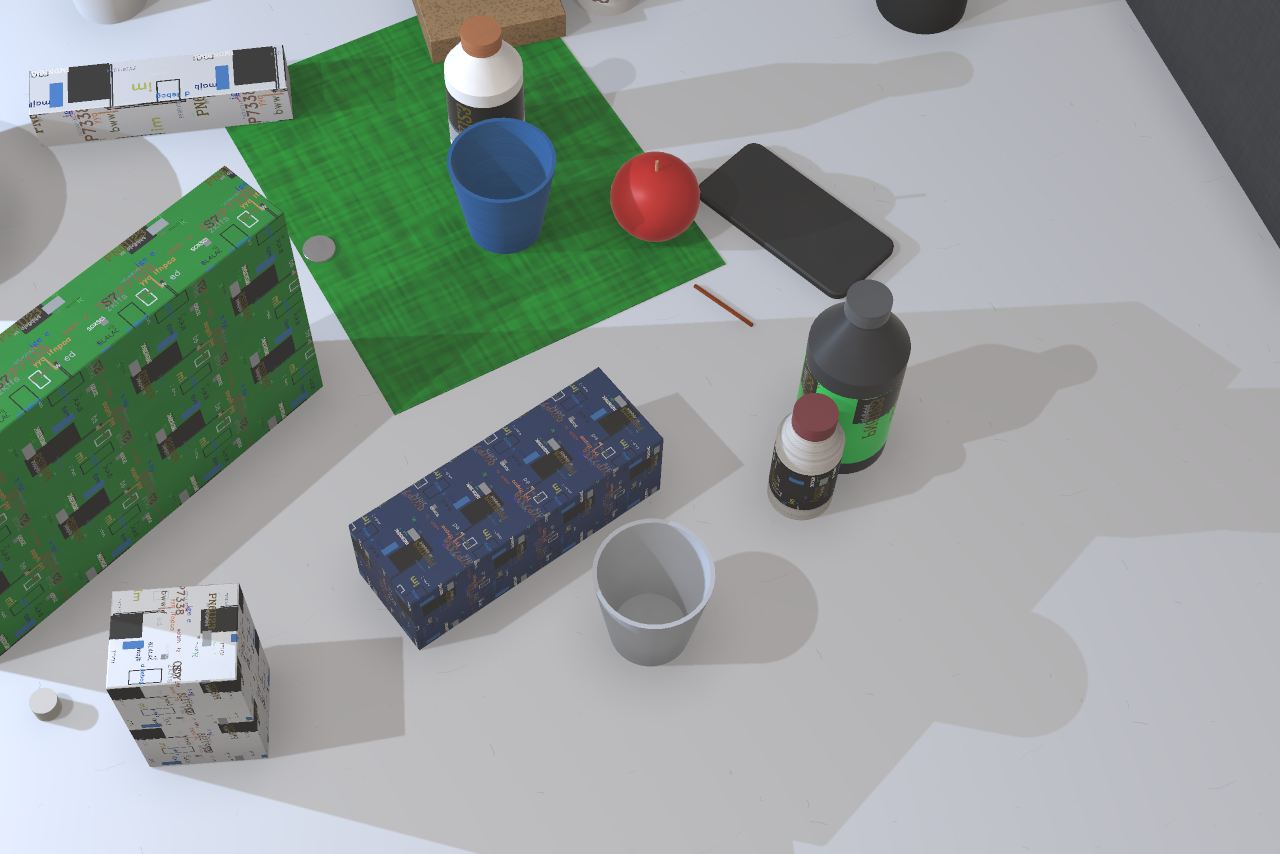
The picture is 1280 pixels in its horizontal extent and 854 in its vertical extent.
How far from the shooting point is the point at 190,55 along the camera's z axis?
1.432 meters

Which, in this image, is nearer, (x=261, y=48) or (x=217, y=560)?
(x=217, y=560)

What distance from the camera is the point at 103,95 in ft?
4.622

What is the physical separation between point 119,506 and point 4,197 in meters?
0.334

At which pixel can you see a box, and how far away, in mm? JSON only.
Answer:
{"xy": [507, 506], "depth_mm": 1196}

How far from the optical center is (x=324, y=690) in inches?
47.32

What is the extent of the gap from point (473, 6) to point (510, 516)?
49.6cm

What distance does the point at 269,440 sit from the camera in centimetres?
129.9

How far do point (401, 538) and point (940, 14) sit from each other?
65.5 centimetres

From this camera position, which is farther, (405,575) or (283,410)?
(283,410)

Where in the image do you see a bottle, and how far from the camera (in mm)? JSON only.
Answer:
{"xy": [859, 368], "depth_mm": 1192}

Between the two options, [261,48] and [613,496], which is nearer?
[613,496]

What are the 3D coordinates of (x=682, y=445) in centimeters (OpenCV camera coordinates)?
(3.0, 1.3, 130.6)

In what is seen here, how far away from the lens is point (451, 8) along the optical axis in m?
1.481

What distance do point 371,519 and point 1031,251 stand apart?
0.556 meters

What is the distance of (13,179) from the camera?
141.4cm

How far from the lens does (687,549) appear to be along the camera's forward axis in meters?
1.186

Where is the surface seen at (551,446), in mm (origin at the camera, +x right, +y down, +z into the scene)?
(-59, 13, 1220)

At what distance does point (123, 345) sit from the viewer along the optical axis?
110.3 cm
